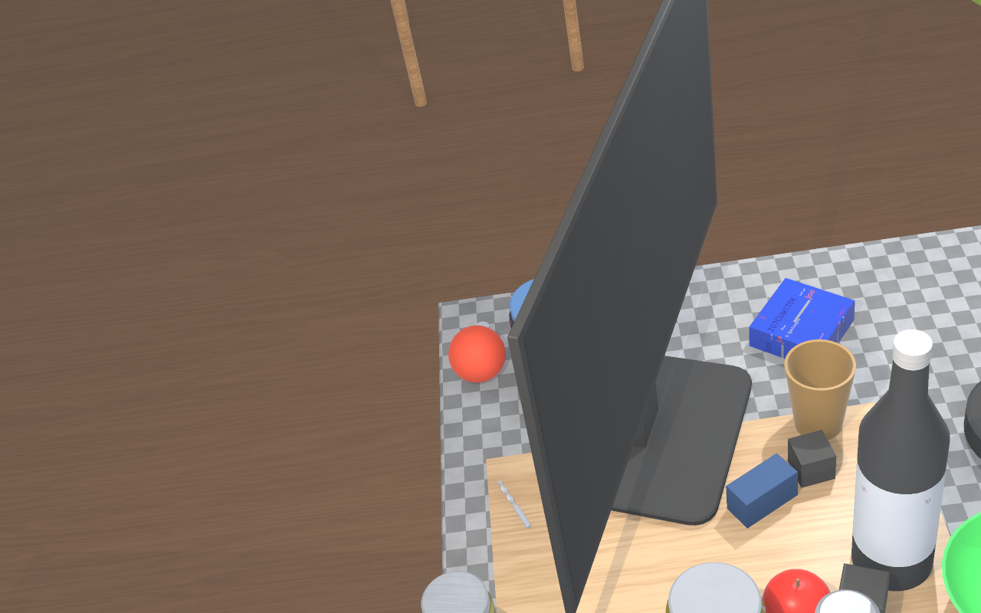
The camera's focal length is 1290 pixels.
Input: With the point at column 857, row 562 as zero, what's the depth of the ball at column 477, row 354? A rough figure will do.
Output: The ball at column 477, row 354 is 0.2 m farther back.
Input: What is the distance between the camera and the box at column 800, row 318? A rough figure will do.
Output: 1.5 m, roughly.
Input: From this vantage point, how far off is the bottle at column 901, row 471? A rough figure will do.
Output: About 1.1 m from the camera.
